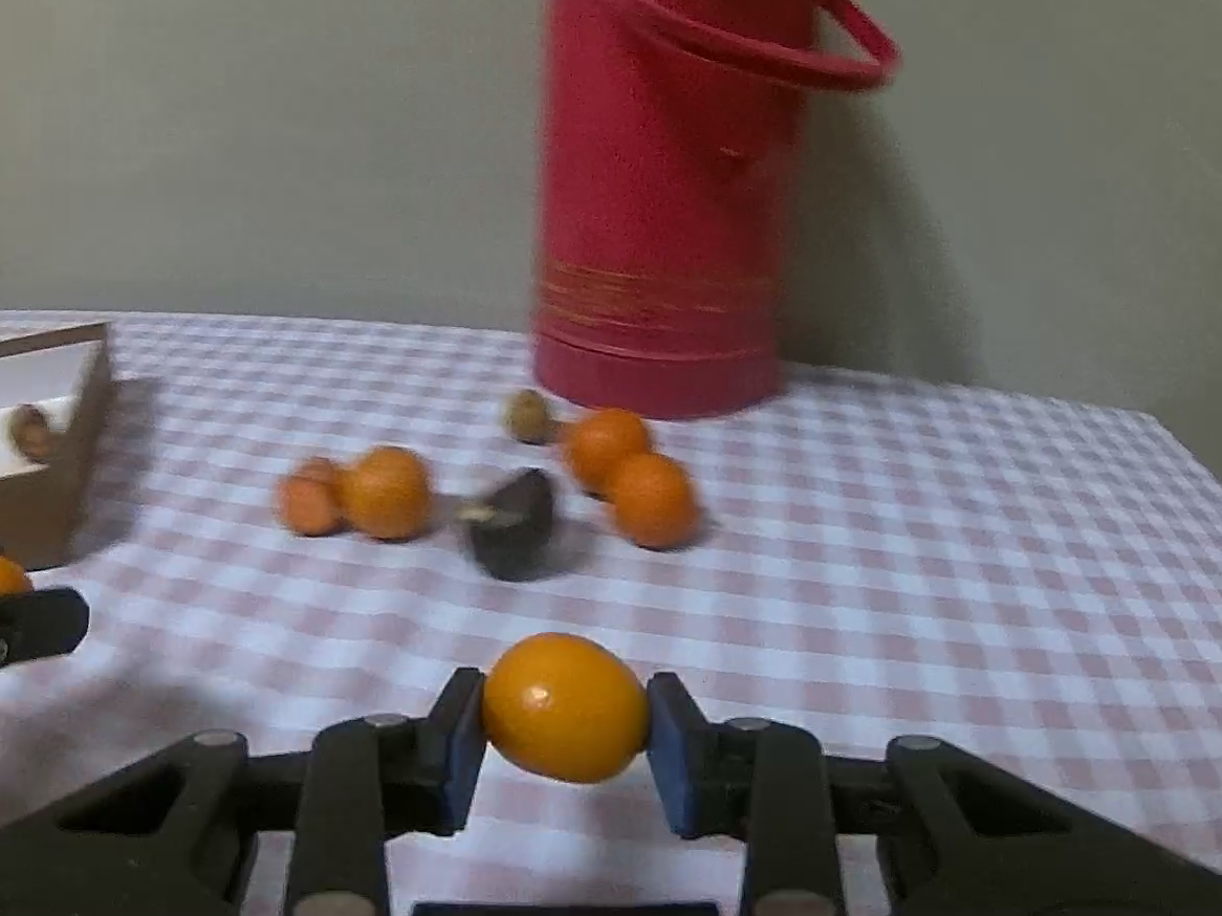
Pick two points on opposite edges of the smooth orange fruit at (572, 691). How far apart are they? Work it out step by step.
Actual size: about 2.5 cm
Edge pixels: (544, 776), (590, 640)
Size in the image = sqrt((590 - 544)^2 + (776 - 640)^2) = 144 px
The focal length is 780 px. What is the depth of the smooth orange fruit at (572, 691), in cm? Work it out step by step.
Distance = focal length * actual size / size in the image = 780 * 2.5 / 144 = 13.5 cm
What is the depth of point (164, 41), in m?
0.51
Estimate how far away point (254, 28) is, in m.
0.49
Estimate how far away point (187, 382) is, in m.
0.46
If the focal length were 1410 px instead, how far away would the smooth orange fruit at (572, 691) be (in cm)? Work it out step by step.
Distance = focal length * actual size / size in the image = 1410 * 2.5 / 144 = 24.5 cm
